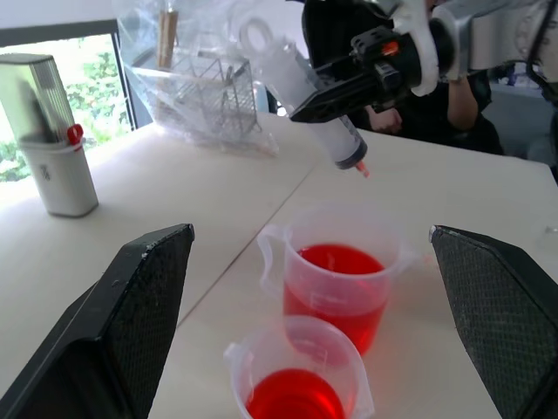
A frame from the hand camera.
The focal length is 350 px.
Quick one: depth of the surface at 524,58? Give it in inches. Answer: Estimated at 10.6 in.
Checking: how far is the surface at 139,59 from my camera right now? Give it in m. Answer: 0.539 m, roughly.
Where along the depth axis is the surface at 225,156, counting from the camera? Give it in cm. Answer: Roughly 61.4 cm from the viewpoint.
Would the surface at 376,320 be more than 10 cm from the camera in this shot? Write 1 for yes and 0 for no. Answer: 1
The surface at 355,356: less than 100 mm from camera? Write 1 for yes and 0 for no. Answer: 0
